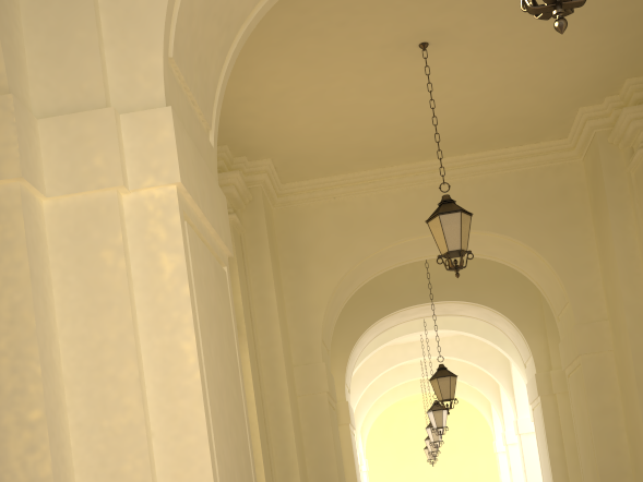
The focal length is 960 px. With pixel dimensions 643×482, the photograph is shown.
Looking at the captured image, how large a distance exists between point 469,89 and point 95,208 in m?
7.59

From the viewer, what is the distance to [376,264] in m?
14.7

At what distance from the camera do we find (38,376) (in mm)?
4727

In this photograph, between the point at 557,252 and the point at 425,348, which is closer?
the point at 557,252

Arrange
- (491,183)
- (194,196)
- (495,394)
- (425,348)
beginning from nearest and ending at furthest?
(194,196)
(491,183)
(425,348)
(495,394)

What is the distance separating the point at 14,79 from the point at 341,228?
29.7 feet

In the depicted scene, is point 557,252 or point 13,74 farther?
point 557,252

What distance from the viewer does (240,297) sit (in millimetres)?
12149

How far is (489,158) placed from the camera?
14.0 meters

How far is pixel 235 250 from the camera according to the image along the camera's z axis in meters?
12.3

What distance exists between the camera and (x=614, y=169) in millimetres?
12915

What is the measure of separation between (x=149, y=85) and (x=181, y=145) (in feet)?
1.15

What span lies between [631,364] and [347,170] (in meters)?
4.77

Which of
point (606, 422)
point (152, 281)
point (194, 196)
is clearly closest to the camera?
point (152, 281)

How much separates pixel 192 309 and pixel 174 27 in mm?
1665

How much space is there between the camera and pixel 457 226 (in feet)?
33.1

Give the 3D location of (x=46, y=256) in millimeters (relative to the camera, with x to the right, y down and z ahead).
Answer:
(-1444, 90, 5172)

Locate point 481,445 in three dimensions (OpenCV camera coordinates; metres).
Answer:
(6.68, 8.35, 38.87)

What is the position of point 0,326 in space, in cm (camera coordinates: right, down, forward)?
(-159, 42, 482)

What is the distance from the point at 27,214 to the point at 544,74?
8.23 meters

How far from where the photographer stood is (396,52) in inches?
431

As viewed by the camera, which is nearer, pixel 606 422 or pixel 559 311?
pixel 606 422

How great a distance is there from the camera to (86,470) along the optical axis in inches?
192
